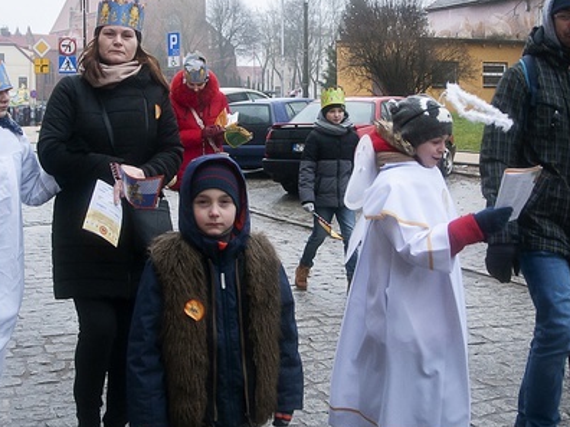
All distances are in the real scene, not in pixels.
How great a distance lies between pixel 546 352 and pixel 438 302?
2.17ft

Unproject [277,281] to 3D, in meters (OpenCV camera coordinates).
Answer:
(-0.03, 0.25, 3.66)

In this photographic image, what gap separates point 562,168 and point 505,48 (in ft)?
128

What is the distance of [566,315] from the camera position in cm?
424

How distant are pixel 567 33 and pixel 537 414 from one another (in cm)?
164

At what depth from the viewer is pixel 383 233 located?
4.00 m

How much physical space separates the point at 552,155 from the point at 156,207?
1745mm

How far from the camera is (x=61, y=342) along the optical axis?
692 centimetres

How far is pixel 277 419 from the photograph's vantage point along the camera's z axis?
11.9ft

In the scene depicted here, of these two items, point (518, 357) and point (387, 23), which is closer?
point (518, 357)

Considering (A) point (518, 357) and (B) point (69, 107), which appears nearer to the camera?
(B) point (69, 107)

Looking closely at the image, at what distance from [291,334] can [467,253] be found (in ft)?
25.2

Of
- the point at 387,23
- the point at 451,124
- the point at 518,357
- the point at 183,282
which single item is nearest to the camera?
the point at 183,282

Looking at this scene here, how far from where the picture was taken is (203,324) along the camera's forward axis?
3516mm

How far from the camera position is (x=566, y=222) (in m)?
4.36

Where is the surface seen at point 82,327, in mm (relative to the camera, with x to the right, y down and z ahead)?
(-881, 495, 4380)

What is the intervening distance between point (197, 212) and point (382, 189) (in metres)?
0.76

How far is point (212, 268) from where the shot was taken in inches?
141

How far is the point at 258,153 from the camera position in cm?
1984

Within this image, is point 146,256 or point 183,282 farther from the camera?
point 146,256

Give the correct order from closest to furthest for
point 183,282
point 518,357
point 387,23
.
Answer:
point 183,282 → point 518,357 → point 387,23

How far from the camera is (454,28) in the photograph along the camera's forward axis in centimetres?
4832

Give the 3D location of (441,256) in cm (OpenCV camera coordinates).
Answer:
(56, 16, 365)
